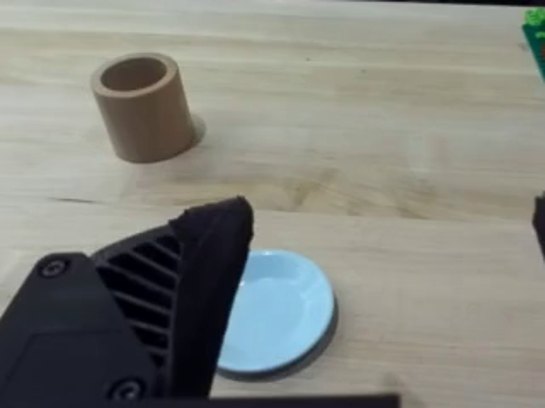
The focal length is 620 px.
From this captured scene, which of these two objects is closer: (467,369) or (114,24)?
(467,369)

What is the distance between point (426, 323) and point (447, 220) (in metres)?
0.081

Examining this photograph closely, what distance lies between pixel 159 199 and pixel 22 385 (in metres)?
0.318

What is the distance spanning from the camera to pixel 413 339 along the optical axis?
330 mm

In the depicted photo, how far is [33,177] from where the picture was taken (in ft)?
1.543

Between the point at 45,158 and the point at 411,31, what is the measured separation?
32.9cm

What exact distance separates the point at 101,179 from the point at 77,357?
13.60 inches

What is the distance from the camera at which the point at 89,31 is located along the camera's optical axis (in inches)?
24.66

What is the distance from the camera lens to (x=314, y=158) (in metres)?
0.448

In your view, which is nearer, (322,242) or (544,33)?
(322,242)

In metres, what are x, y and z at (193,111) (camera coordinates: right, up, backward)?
(-0.061, 0.074, -0.510)

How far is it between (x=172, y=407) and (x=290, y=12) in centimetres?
56.4

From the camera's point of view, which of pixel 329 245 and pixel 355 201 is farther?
pixel 355 201

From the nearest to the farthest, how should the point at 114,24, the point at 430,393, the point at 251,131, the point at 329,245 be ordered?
the point at 430,393
the point at 329,245
the point at 251,131
the point at 114,24

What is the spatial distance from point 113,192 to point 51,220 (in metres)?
0.040

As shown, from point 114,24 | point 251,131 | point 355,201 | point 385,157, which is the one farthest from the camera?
point 114,24

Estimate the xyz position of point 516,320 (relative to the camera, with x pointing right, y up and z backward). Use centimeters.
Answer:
(13.2, -6.4, -32.7)

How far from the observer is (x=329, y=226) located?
1.305ft

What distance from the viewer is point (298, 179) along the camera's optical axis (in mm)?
434

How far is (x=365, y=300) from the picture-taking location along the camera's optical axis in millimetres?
353

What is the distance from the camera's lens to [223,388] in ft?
1.072

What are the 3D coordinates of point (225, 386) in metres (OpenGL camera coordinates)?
(-0.022, -0.091, -0.327)

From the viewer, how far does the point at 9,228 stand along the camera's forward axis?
1.426 ft
